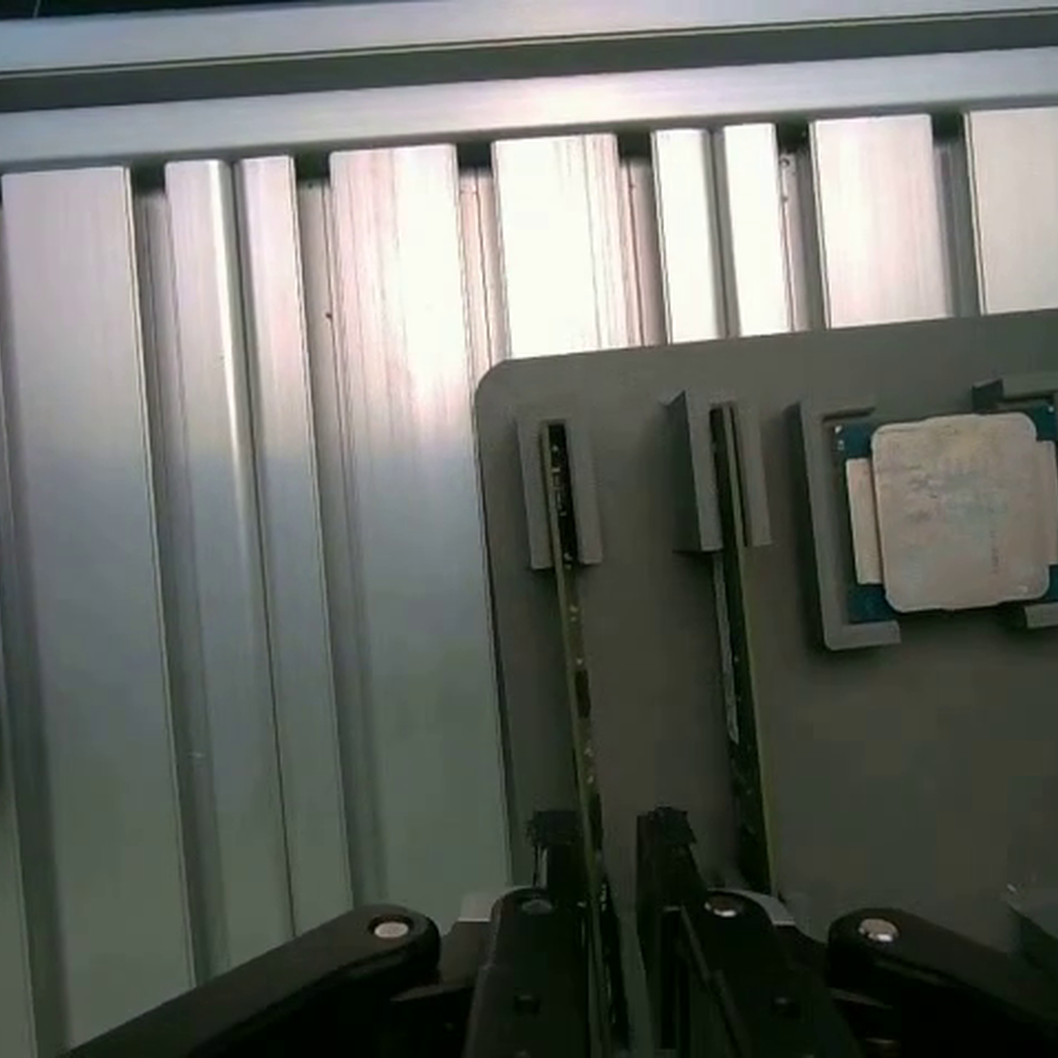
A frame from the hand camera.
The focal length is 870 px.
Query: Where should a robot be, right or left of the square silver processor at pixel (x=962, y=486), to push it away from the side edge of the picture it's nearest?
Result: Right
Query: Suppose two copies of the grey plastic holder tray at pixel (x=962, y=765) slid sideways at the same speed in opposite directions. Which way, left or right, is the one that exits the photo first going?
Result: Right
